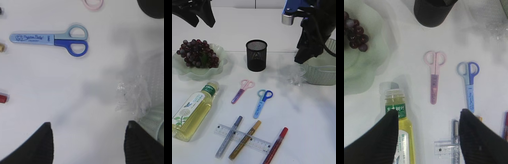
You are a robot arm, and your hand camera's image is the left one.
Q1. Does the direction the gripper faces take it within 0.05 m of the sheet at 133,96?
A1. No.

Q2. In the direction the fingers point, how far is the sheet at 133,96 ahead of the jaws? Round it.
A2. 20 cm more.

